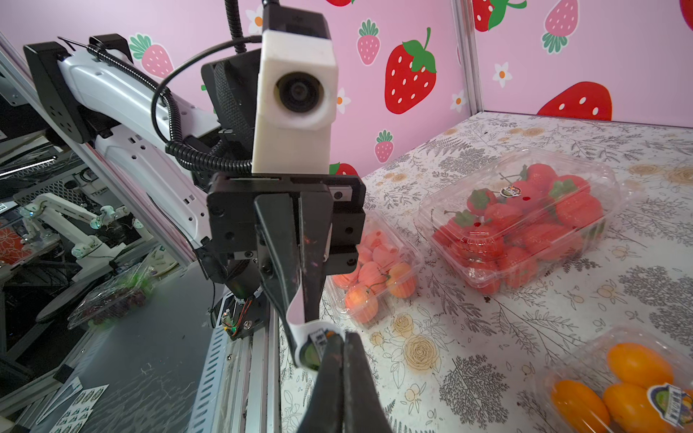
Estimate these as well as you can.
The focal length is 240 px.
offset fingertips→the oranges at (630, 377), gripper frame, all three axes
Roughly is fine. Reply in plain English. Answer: In the end effector's own frame, reaching the oranges at (630, 377) takes a move of 22 cm right, 10 cm down and 5 cm forward.
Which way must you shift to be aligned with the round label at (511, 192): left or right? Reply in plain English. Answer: Relative to the end effector, the round label at (511, 192) falls on the right.
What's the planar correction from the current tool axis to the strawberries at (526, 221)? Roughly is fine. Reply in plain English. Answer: The sideways and vertical offset from the gripper's axis to the strawberries at (526, 221) is 22 cm right and 5 cm down.
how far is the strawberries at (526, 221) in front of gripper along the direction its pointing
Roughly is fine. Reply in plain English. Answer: For the fingertips to be even with the strawberries at (526, 221), the arm must advance 19 cm.
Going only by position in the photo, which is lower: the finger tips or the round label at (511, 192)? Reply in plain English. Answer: In the photo, the finger tips appear lower than the round label at (511, 192).
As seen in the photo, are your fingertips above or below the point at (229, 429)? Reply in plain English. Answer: The fingertips appear above the point at (229, 429) in the photo.
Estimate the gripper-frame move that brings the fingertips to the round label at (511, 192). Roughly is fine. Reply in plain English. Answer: Using the gripper's own axes, the move from the fingertips to the round label at (511, 192) is 21 cm right, 3 cm down and 22 cm forward.
